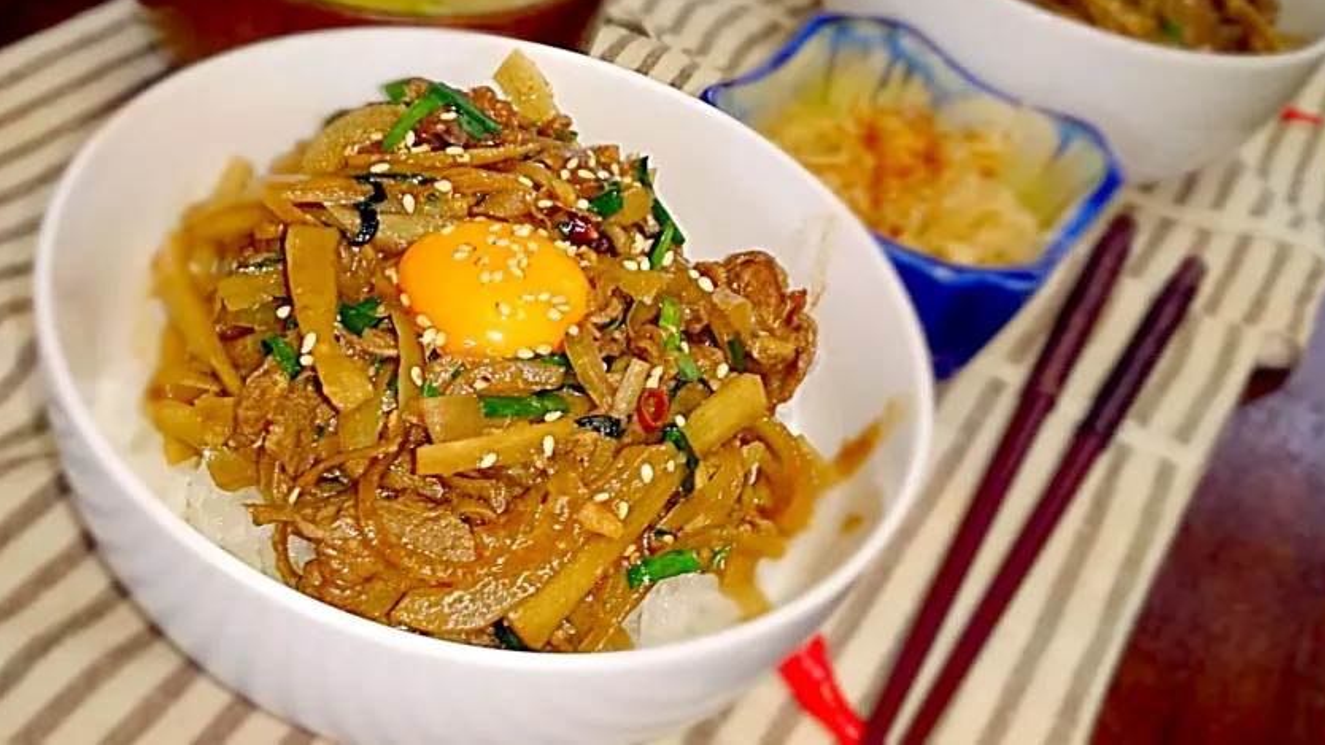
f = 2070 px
does the raw egg yolk at column 493, row 289 sit further than 18 cm away from the lens
(yes/no)
Answer:
Yes
From this vantage point, how far off is the steamed white rice? Measure in cm.
Answer:
38
What's the camera depth reading for the blue flower-shaped dish? Measure in cm.
Answer:
55
Is it pixel column 1163, row 432 or the beef stir fry at column 482, row 372 that's closer to the camera?
Answer:
beef stir fry at column 482, row 372
How far from the camera would you say pixel column 988, row 186 is? Measure in cm.
Answer:
54
Guess how far pixel column 2, row 383 is from the lens. Measure in cm.
Answer:
45
What's the depth to pixel column 1022, row 610? Measure in cm.
Answer:
47
Tell me the distance between the beef stir fry at column 482, row 372 and pixel column 988, row 186. Measure in cm.
Answer:
20
